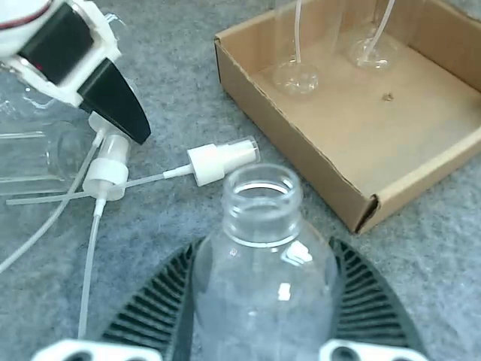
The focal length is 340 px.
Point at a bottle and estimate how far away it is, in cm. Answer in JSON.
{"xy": [266, 280], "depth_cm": 9.9}
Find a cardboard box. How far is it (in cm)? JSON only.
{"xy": [370, 152], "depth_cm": 22.1}
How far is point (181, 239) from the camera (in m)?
0.19
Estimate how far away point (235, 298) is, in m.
0.10
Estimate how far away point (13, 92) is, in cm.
26.4
